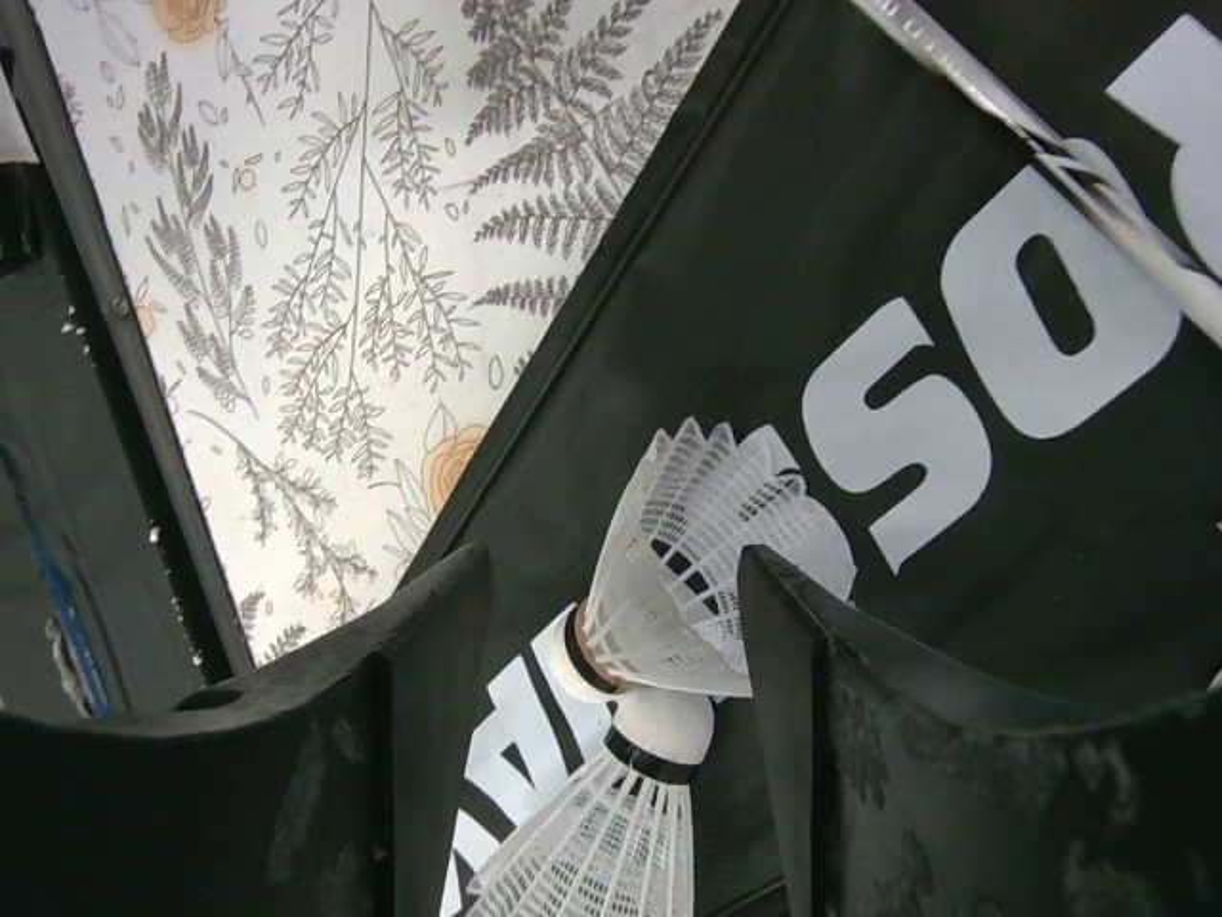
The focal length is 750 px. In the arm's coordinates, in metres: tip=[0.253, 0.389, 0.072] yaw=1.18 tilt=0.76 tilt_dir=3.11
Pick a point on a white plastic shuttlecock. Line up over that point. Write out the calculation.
White plastic shuttlecock: pixel (655, 621)
Where the gripper would land: (640, 537)
Error right in the picture ≈ 0.004 m
Error up in the picture ≈ -0.019 m
Picture right, in the arm's axes = (cos(yaw), sin(yaw)) = (cos(1.18), sin(1.18)) = (0.381, 0.925)
Picture up, in the arm's axes = (-sin(yaw), cos(yaw)) = (-0.925, 0.381)
Move = error right * picture right + error up * picture up = 0.004 * (0.381, 0.925) + (-0.019) * (-0.925, 0.381) = (0.019, -0.004) m
New position = tip + move = (0.253, 0.389) + (0.019, -0.004) = (0.272, 0.385) m
Length of the move = sqrt(0.019^2 + (-0.004)^2) = 0.019 m
Lined up before moving (within 0.02 m)? 0.019 < 0.02, so yes
